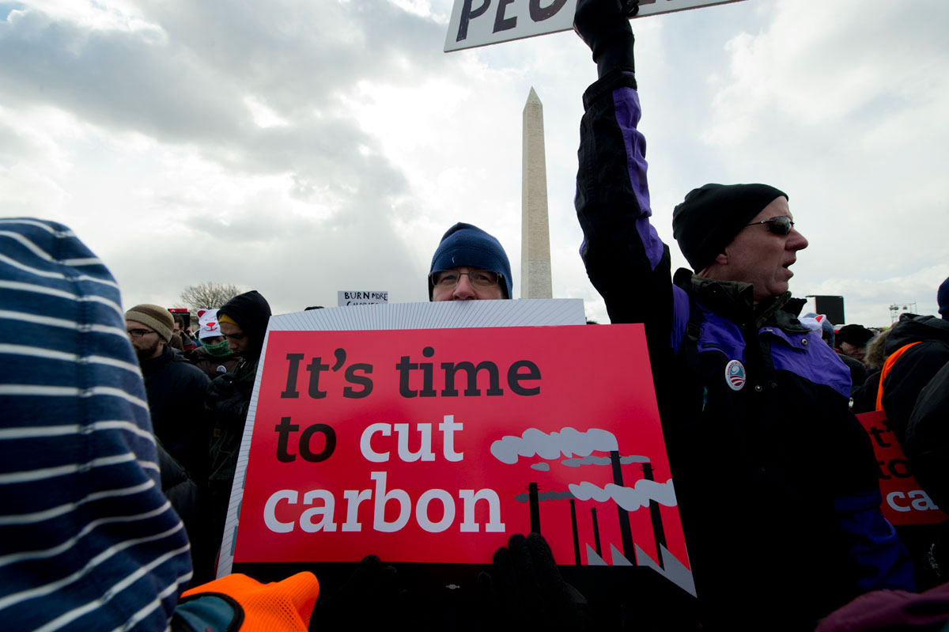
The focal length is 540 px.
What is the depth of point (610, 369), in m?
0.675
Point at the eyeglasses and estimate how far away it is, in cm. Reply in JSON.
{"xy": [471, 276], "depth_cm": 103.3}
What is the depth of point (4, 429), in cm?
34.1
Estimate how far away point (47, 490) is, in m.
0.351
